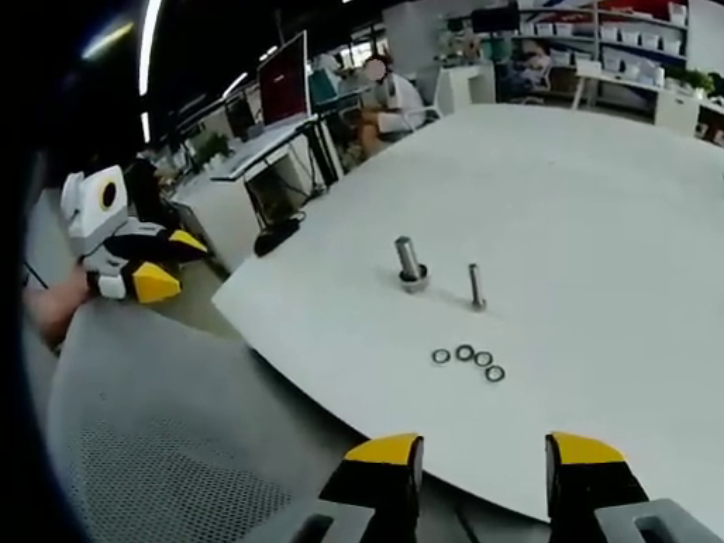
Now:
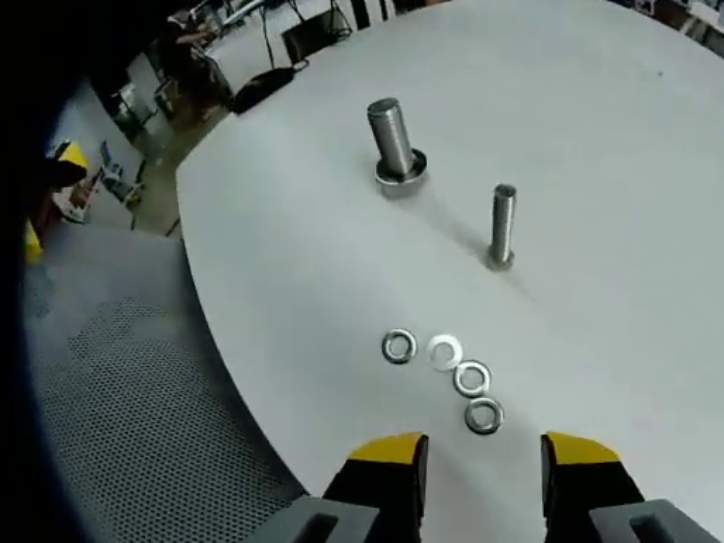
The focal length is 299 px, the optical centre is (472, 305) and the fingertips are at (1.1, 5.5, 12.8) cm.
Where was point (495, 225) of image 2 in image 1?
[473, 287]
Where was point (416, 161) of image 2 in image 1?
[421, 270]
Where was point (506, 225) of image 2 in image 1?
[478, 285]
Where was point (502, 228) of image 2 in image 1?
[476, 287]
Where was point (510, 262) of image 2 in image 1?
[485, 305]
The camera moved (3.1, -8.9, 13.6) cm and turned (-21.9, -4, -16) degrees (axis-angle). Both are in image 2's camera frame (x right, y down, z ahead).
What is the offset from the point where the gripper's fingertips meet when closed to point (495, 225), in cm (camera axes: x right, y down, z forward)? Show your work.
Same point in image 1: (473, 287)
Lens distortion: small
With the camera's turn undone = (473, 287) rotated by (21.9, 4, 16) degrees = (518, 169)
Shift in y = 169 − 225 = -56 px
Pixels from centre = 169 − 305 = -136 px
Depth = (focal length × move down − pixels from centre × move ahead) / shift = (299 × (-8.9) − (-136) × 13.6) / (-56) = (-2661.1 − (-1849.6)) / (-56) = -811.5 / (-56) = 14.5 cm
Right of the camera = (x − centre x) × depth / focal length = (495 − 472) × 14.5 / 299 = 1.1 cm
Down from the camera = (y − centre y) × depth / focal length = (225 − 305) × 14.5 / 299 = -3.9 cm
From the fingertips = (right, down, depth) − fingertips = (1.1, -3.9, 14.5) − (1.1, 5.5, 12.8) = (0.0, -9.4, 1.7) cm
Between the fingers? no
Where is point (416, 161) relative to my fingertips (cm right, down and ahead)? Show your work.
Same point in image 1: (421, 270)
Lens distortion: too large to triangulate
Estimated depth ≈ 18.0 cm
Right of the camera ≈ -3.8 cm
Down from the camera ≈ -9.7 cm
From the fingertips = (right, down, depth) − fingertips = (-3.8, -9.7, 18.0) − (1.1, 5.5, 12.8) = (-4.9, -15.2, 5.2) cm
Between the fingers? no
